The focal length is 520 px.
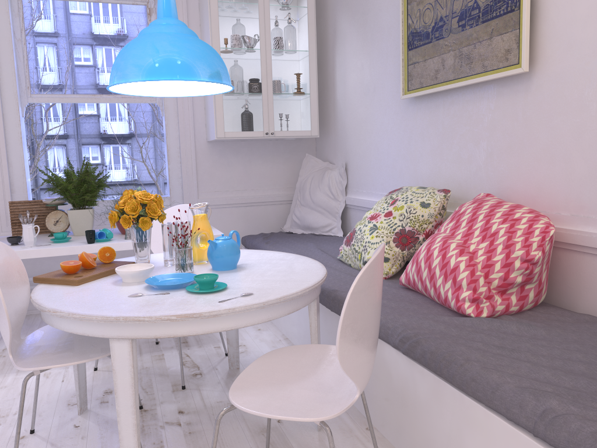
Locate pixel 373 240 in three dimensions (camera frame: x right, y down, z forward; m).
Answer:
(0.38, 0.08, 2.58)

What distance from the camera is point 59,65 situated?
153 inches

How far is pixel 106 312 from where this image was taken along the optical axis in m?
1.59

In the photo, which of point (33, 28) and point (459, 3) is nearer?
point (459, 3)

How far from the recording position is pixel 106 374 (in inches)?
106

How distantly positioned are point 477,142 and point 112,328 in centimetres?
184

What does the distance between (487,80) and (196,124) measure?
2.46 meters

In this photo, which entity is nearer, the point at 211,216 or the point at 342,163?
the point at 342,163

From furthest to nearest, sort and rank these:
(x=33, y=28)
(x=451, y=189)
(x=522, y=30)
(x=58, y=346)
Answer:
(x=33, y=28) > (x=451, y=189) > (x=522, y=30) > (x=58, y=346)

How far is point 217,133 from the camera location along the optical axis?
3801 millimetres

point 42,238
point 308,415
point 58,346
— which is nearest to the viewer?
point 308,415

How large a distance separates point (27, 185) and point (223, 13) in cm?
192

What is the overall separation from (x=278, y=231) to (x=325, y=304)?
2.14 m

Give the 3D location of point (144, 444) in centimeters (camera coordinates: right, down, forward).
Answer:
(-60, 86, 201)

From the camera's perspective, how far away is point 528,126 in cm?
217

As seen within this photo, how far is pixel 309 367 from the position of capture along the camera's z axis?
1.62 metres

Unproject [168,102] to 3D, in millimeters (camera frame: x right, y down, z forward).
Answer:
(-1027, -958, 4077)

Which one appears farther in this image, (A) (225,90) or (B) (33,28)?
(B) (33,28)

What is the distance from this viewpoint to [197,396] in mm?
2395

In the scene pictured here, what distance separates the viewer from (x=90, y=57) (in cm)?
396

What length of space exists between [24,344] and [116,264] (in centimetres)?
48

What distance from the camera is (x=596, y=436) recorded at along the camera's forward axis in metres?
1.10

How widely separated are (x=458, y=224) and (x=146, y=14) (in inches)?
123
